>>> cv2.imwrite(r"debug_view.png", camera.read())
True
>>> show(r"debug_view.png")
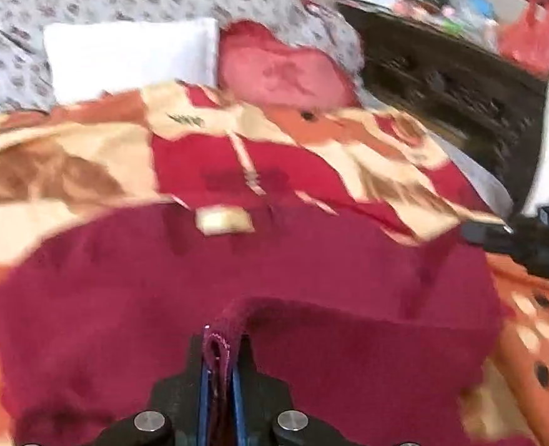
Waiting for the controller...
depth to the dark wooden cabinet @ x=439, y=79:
114.7 centimetres
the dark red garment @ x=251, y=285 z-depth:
30.9 centimetres
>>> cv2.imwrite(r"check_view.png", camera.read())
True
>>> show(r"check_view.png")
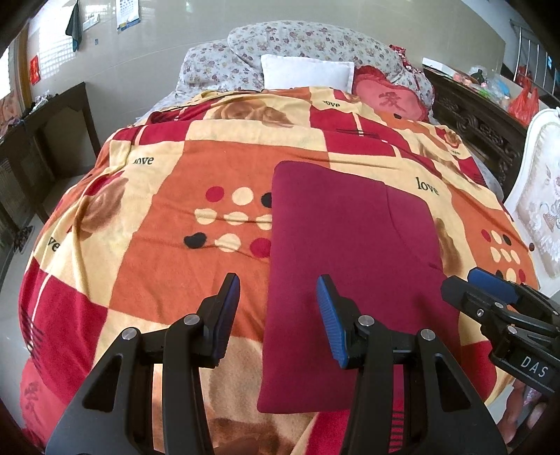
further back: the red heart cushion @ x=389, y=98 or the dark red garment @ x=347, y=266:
the red heart cushion
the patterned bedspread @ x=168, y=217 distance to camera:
26.4 centimetres
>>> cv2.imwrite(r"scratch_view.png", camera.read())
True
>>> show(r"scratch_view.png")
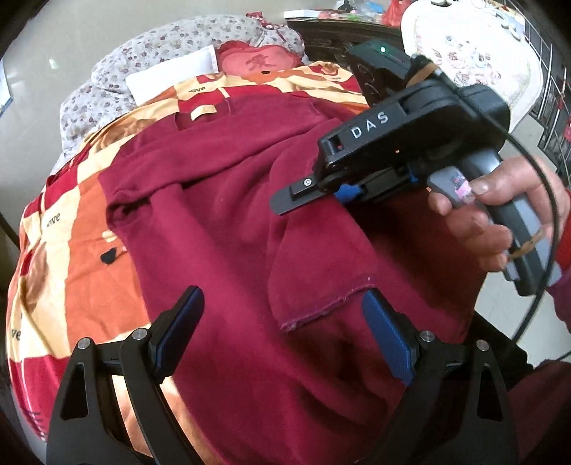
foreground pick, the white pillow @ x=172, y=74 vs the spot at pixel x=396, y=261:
the spot at pixel x=396, y=261
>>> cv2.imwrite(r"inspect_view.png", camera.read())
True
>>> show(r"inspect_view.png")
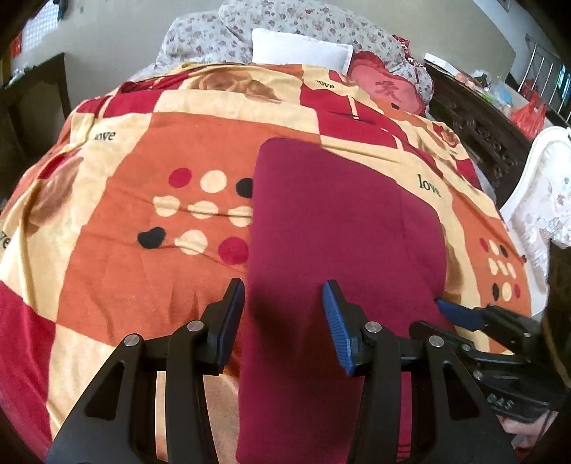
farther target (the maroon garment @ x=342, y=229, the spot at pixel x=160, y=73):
the spot at pixel x=160, y=73
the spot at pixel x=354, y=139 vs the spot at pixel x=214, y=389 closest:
the spot at pixel x=214, y=389
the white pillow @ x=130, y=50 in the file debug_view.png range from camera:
75.0 centimetres
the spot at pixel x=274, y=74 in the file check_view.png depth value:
72.7 centimetres
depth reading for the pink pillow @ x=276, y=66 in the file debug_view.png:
94.7 centimetres
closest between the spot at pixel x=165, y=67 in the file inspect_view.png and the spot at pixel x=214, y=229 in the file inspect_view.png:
the spot at pixel x=214, y=229 in the file inspect_view.png
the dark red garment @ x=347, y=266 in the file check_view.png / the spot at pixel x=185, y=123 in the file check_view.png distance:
38.9 centimetres
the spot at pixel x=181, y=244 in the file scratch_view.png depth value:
19.1 centimetres
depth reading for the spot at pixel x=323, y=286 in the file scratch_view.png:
15.6 centimetres
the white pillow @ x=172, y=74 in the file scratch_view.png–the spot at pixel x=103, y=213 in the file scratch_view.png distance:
74.6 centimetres
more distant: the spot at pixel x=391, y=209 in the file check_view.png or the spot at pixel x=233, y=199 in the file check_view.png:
the spot at pixel x=233, y=199 in the file check_view.png
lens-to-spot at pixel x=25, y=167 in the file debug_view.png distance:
36.5 centimetres
